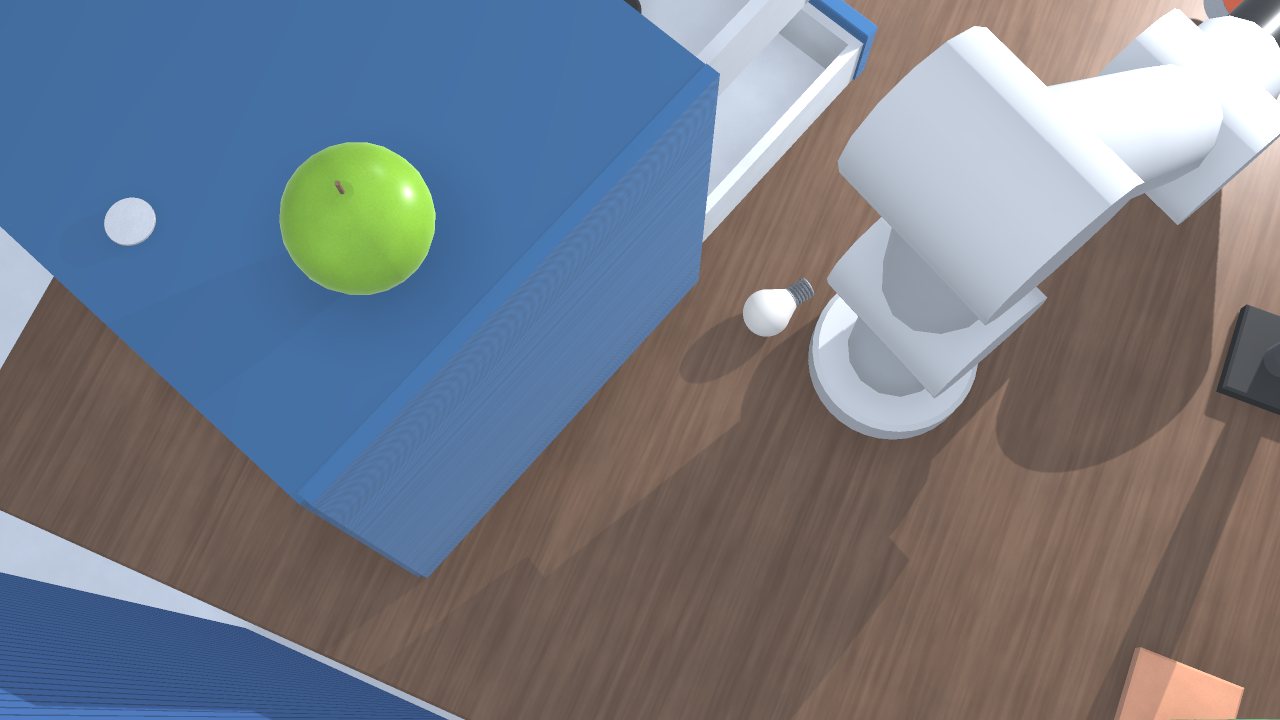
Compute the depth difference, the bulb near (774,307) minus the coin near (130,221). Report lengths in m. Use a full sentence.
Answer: Depth-wise, the bulb near (774,307) exceeds the coin near (130,221) by 0.300 m.
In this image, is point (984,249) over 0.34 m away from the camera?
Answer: Yes.
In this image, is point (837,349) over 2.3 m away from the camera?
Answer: No.
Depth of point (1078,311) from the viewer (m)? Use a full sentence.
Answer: In this image, the depth of point (1078,311) is roughly 0.997 m.
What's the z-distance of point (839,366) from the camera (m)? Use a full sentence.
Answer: Seen from the camera, point (839,366) lies at a depth of 0.951 m.
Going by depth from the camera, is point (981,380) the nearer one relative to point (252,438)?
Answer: No.
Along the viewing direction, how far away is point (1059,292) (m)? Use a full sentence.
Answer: The camera's distance to point (1059,292) comes out to 1.001 m.
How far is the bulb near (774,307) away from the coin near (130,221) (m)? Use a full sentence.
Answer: The bulb near (774,307) and the coin near (130,221) sit about 0.468 m from each other.
